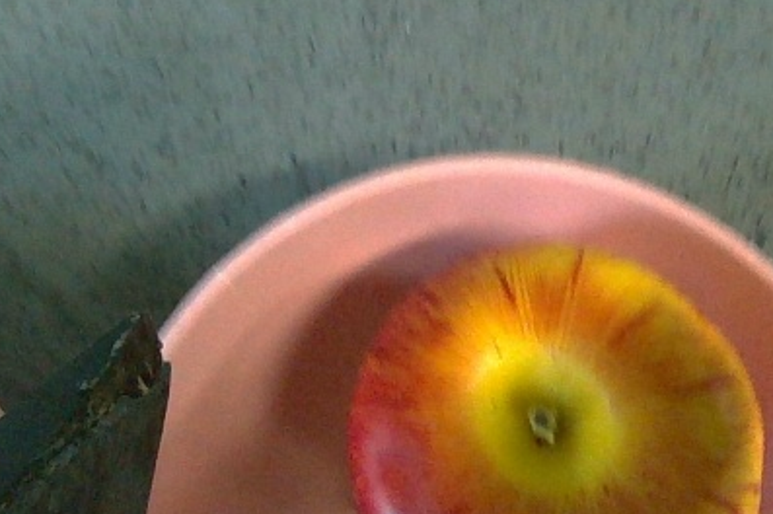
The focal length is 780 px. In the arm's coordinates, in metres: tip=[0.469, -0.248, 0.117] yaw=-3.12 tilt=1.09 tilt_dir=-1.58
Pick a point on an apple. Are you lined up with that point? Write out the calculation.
Apple: pixel (557, 435)
Spot straight below the gripper: (448, 374)
Offset right in the image ≈ 0.016 m
Offset up in the image ≈ -0.009 m
Image right, in the arm's axes = (cos(yaw), sin(yaw)) = (cos(-3.12), sin(-3.12)) = (-1.000, -0.022)
Image up, in the arm's axes = (-sin(yaw), cos(yaw)) = (0.022, -1.000)
Move = offset right × image right + offset up × image up = 0.016 × (-1.000, -0.022) + (-0.009) × (0.022, -1.000) = (-0.016, 0.009) m
Target = tip + move = (0.469, -0.248) + (-0.016, 0.009) = (0.453, -0.239) m
Distance to move = √((-0.016)² + 0.009²) = 0.018 m
Lined up (within 0.02 m)? 0.018 < 0.02, so yes
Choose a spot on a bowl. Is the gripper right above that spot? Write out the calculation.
Bowl: pixel (267, 365)
Spot straight below the gripper: (448, 374)
Offset right in the image ≈ -0.030 m
Offset up in the image ≈ 0.008 m
Image right, in the arm's axes = (cos(yaw), sin(yaw)) = (cos(-3.12), sin(-3.12)) = (-1.000, -0.022)
Image up, in the arm's axes = (-sin(yaw), cos(yaw)) = (0.022, -1.000)
Move = offset right × image right + offset up × image up = -0.030 × (-1.000, -0.022) + 0.008 × (0.022, -1.000) = (0.030, -0.007) m
Target = tip + move = (0.469, -0.248) + (0.030, -0.007) = (0.499, -0.255) m
Distance to move = √(0.030² + (-0.007)²) = 0.031 m
Lined up (within 0.02 m)? 0.031 ≥ 0.02, so no
